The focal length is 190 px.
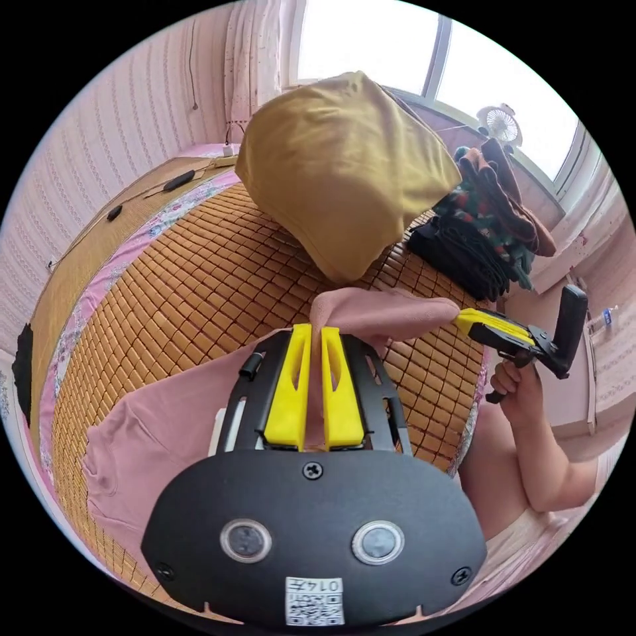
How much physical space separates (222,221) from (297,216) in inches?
14.70

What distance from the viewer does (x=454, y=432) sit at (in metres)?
0.27

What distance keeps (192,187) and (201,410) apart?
0.93 meters

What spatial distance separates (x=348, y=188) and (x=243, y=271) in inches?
11.30

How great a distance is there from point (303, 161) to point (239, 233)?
31.9cm

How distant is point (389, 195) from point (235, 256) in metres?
0.36

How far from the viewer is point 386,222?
0.22 metres

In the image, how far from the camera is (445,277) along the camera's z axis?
1.421 feet

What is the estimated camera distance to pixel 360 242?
247 mm

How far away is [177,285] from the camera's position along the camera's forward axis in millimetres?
364

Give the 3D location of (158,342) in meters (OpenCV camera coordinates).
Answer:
(-0.340, 0.038, 0.302)

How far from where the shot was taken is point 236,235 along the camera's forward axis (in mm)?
443

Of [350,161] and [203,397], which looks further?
[203,397]

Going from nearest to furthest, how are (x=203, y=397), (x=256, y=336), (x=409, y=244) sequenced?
(x=203, y=397)
(x=256, y=336)
(x=409, y=244)

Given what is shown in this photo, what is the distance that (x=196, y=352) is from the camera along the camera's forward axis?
1.000 feet

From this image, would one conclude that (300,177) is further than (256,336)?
No

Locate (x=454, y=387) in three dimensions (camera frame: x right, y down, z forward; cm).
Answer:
(27.6, 12.9, 31.5)

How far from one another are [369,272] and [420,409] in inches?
12.02

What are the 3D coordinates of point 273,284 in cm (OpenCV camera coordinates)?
(-10.0, -8.4, 38.3)

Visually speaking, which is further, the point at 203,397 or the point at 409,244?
the point at 409,244

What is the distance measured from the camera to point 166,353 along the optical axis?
29.6 cm

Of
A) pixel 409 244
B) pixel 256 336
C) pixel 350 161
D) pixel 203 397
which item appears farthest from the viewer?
pixel 409 244

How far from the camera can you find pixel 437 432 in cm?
27.3
